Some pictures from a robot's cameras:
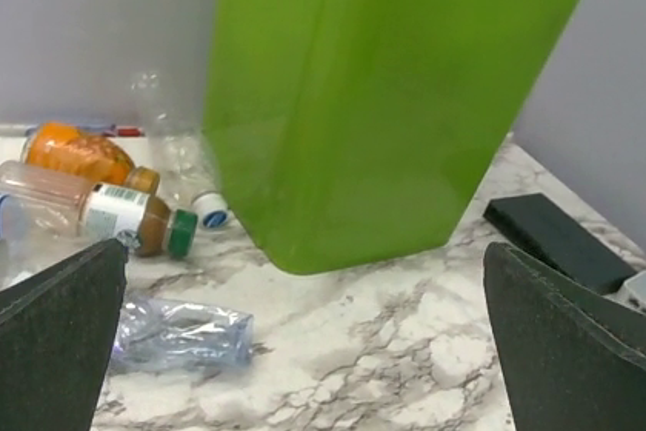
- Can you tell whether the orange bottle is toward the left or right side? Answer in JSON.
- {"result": "left"}
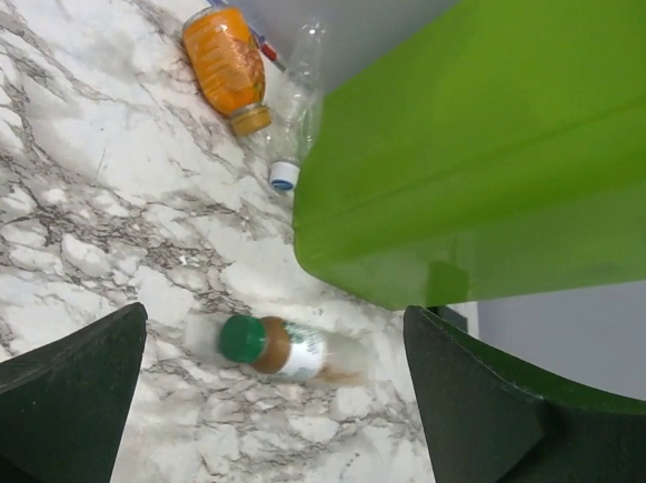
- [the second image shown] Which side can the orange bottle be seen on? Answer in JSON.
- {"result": "left"}
